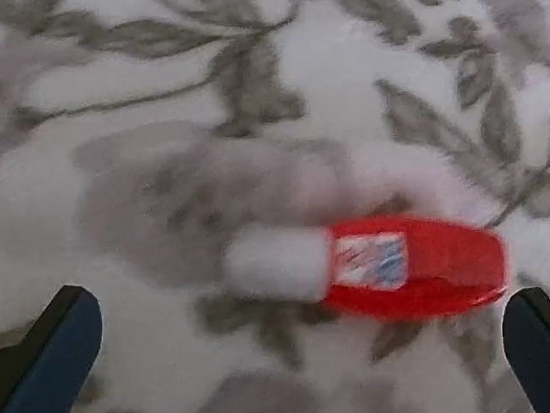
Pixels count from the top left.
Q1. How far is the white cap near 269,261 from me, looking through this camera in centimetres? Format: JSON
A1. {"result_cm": 12.5}

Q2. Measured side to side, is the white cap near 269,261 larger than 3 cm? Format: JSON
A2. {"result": false}

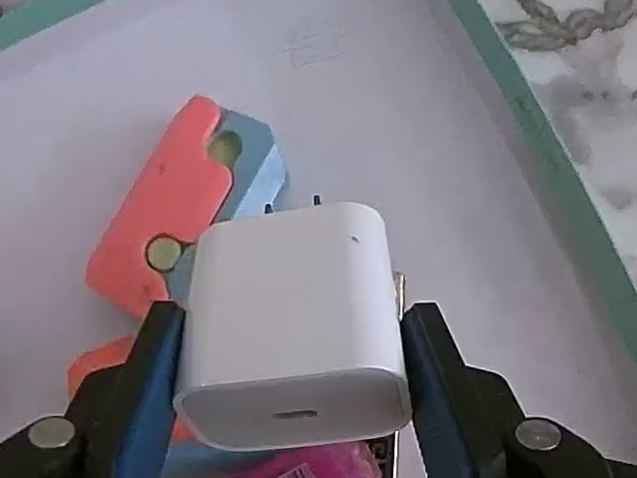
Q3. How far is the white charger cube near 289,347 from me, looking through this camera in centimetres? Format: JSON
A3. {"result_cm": 10.0}

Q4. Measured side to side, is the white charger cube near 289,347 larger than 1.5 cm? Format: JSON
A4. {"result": true}

